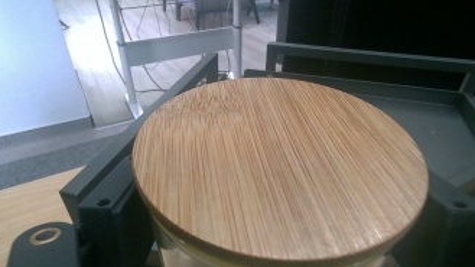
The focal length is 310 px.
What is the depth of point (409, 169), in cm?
6.9
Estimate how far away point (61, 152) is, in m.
1.554
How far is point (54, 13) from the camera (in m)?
1.549
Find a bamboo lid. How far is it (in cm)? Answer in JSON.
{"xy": [279, 171], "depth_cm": 6.8}
